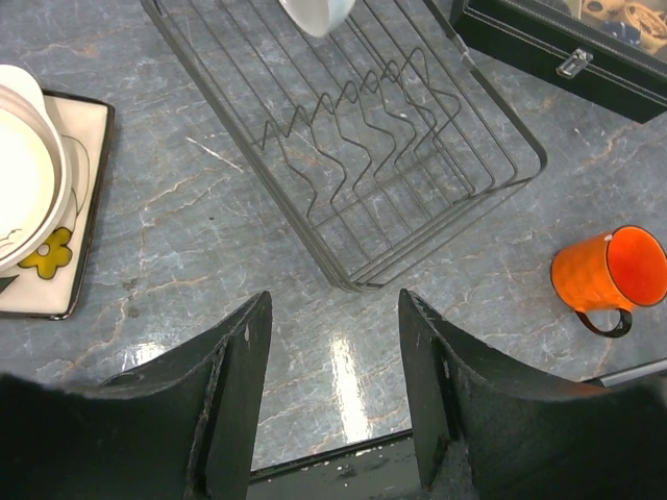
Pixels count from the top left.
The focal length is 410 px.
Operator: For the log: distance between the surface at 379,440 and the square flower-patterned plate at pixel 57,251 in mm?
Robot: about 345 millimetres
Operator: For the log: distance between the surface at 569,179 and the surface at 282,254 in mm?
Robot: about 402 millimetres
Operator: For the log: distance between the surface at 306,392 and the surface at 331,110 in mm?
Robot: about 312 millimetres
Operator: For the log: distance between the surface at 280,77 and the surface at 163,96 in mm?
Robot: about 131 millimetres
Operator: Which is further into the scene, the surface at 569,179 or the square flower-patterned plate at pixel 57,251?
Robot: the surface at 569,179
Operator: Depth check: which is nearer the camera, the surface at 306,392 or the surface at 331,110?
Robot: the surface at 306,392
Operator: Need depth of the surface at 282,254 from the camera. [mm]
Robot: about 420 millimetres
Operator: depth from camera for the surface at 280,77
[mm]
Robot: about 469 millimetres
